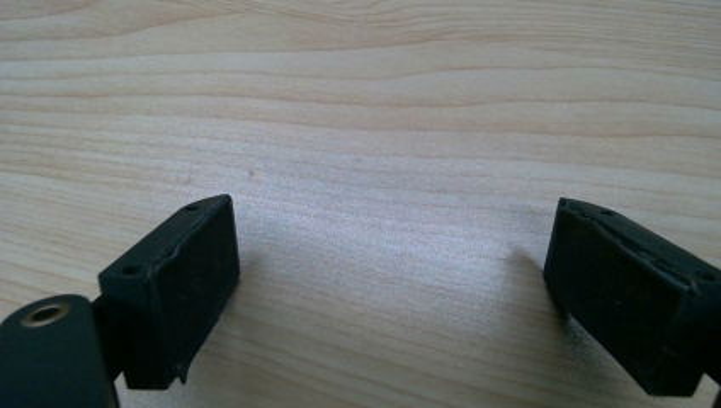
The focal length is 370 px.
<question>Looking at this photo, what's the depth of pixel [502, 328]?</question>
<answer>4 inches.</answer>
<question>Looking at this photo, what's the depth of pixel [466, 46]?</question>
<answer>6 inches.</answer>
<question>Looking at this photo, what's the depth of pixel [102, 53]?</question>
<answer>5 inches.</answer>
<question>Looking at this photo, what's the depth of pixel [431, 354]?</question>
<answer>4 inches.</answer>
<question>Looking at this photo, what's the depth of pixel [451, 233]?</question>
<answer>4 inches.</answer>
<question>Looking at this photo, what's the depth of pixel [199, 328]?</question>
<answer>3 inches.</answer>
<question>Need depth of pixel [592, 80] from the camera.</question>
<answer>It's 5 inches away.</answer>
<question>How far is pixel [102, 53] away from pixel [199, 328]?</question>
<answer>About 5 inches, straight-line.</answer>
